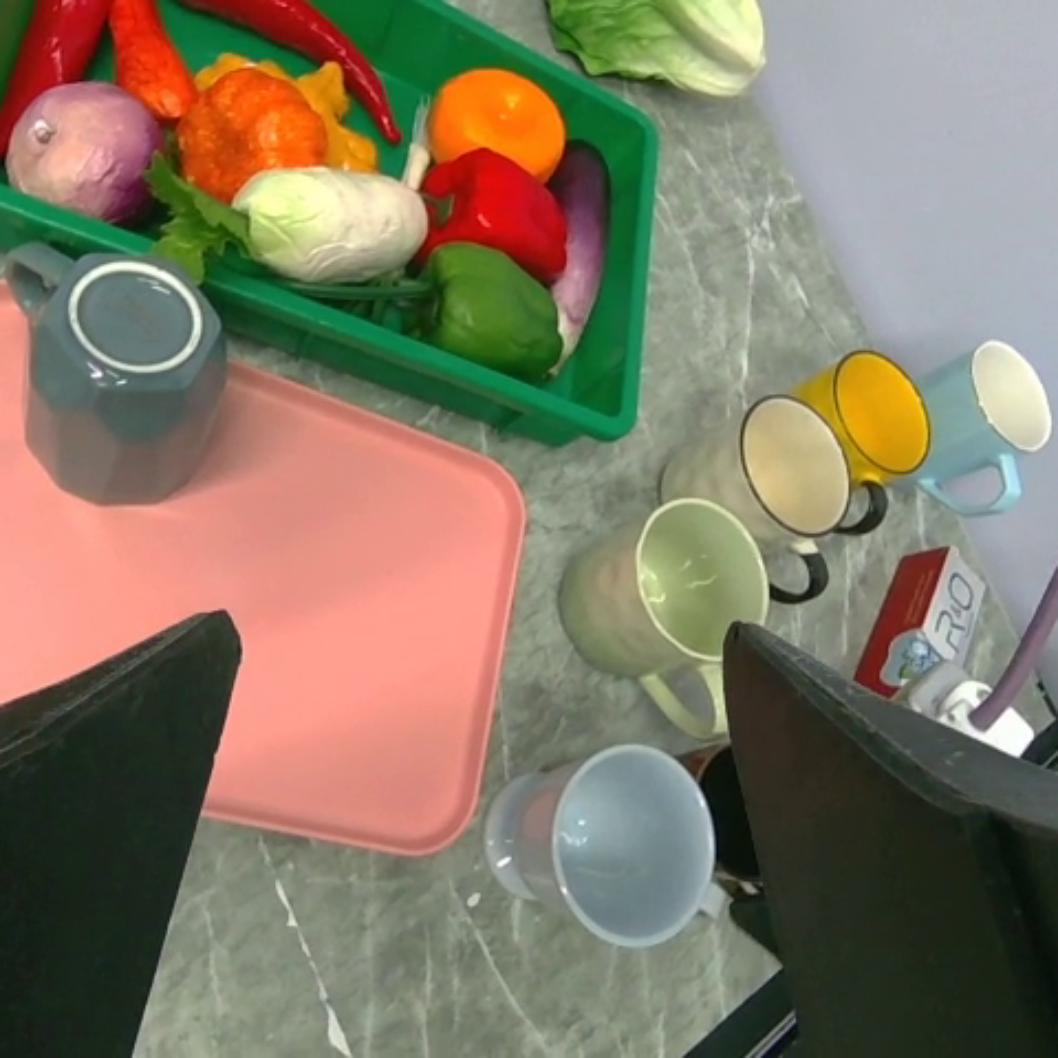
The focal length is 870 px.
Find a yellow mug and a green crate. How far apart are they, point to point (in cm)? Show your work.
Yellow mug: at (862, 395), depth ≈ 56.7 cm
Green crate: at (417, 42), depth ≈ 53.3 cm
Offset across the image ≈ 36.1 cm
Depth offset = 56.7 - 53.3 = 3.4 cm
Total distance = √(offset across the image² + depth offset²) = √(36.1² + 3.4²) = 36.3 cm
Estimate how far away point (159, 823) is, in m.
0.119
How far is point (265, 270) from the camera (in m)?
0.410
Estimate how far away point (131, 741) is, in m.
0.110
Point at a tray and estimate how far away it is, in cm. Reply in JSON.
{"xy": [353, 538], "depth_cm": 46.0}
